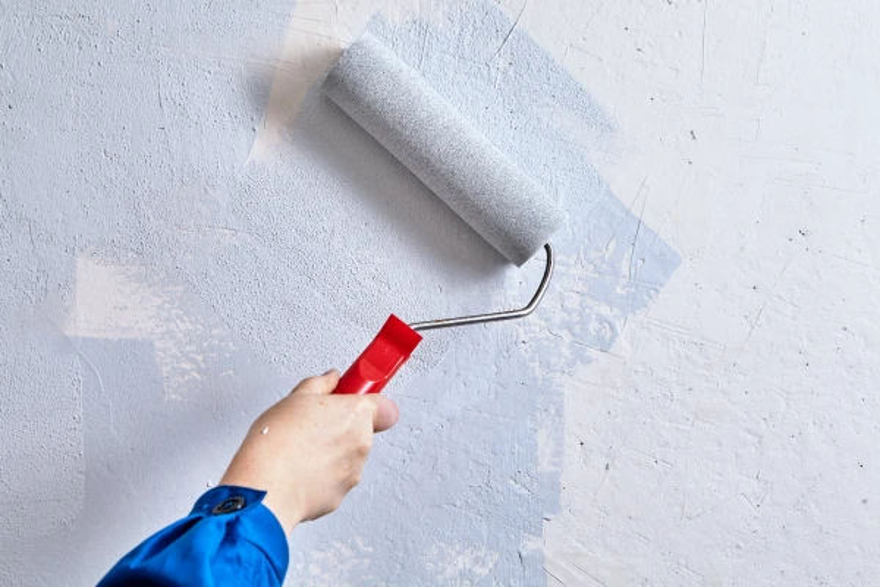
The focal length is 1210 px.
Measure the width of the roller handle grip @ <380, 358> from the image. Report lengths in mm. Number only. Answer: 24
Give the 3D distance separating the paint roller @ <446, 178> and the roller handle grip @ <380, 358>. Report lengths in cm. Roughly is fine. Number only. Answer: 13
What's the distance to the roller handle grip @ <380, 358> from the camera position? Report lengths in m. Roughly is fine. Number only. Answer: 0.74
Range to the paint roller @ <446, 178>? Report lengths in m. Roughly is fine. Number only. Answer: 0.79
